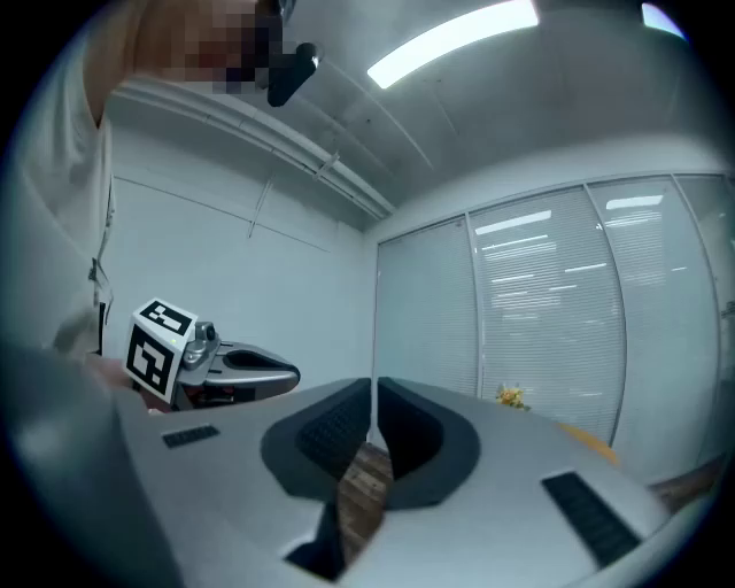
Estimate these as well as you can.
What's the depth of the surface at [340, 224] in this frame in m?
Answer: about 2.14 m
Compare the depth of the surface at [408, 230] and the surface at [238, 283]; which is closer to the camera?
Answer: the surface at [238, 283]
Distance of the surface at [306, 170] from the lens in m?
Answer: about 1.43 m
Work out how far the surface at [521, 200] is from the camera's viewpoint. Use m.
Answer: about 1.06 m
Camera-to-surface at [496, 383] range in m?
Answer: about 1.01 m
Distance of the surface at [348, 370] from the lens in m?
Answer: about 1.86 m
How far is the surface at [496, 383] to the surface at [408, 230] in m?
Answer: about 1.65 m
